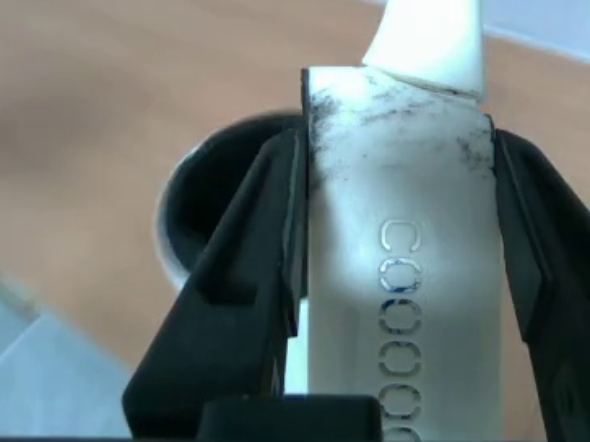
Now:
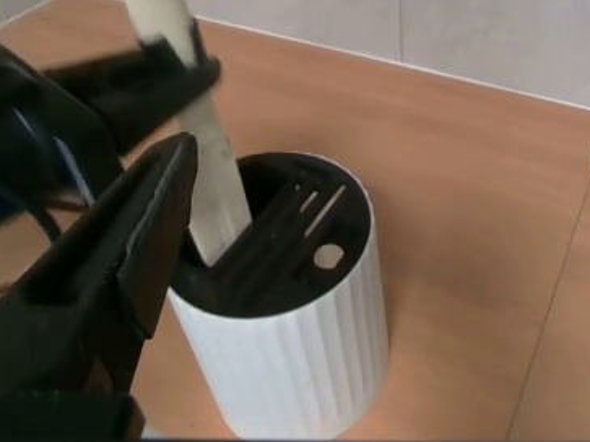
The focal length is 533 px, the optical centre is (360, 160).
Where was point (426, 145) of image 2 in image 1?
hidden
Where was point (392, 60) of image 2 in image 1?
hidden
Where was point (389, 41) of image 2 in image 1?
out of view
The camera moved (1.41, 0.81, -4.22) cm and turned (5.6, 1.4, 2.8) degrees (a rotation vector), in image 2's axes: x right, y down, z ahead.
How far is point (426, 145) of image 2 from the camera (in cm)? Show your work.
In image 1: hidden, so can't triangulate
Estimated depth ~ 73.1 cm
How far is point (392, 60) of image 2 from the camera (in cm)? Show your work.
In image 1: hidden, so can't triangulate
Estimated depth ~ 83.2 cm
